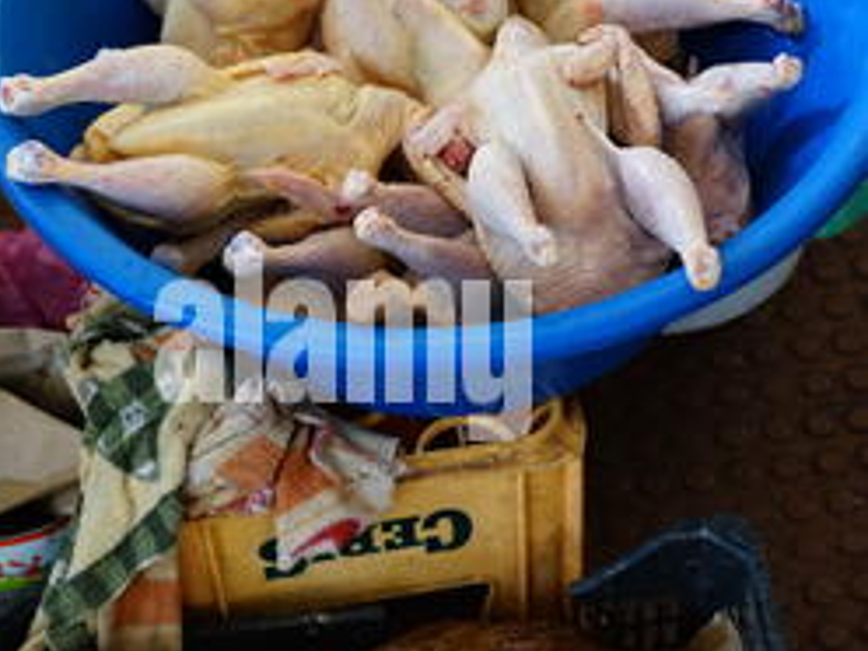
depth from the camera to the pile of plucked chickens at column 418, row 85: 174 cm
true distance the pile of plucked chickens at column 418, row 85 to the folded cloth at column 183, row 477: 32 cm
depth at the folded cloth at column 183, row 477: 174 cm
